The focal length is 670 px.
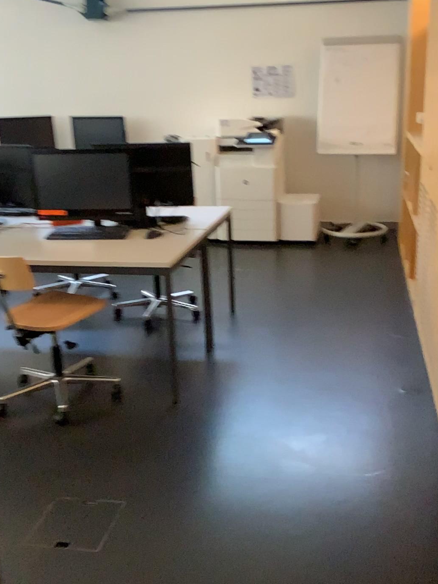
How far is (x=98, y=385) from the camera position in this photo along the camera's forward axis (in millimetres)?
3420

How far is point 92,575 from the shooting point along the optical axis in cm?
223

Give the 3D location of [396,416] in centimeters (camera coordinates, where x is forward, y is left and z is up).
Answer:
(314, -83, -58)

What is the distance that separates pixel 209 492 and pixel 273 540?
365mm

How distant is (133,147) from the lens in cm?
388

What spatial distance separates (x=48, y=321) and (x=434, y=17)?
216cm

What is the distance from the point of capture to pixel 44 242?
3.45 m

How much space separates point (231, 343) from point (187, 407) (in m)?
0.79

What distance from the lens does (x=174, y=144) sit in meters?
3.98

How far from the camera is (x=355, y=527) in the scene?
93.9 inches

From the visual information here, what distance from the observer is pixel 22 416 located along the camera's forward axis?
3171 mm

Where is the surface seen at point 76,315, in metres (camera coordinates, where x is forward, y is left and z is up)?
(3.28, 0.68, -0.11)

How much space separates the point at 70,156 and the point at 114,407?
1.36m

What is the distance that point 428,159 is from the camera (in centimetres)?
286

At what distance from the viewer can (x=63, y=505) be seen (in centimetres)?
260

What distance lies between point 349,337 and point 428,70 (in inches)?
71.4

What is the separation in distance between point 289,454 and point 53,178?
1.95m

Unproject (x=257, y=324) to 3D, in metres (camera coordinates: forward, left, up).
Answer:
(4.29, -0.24, -0.21)
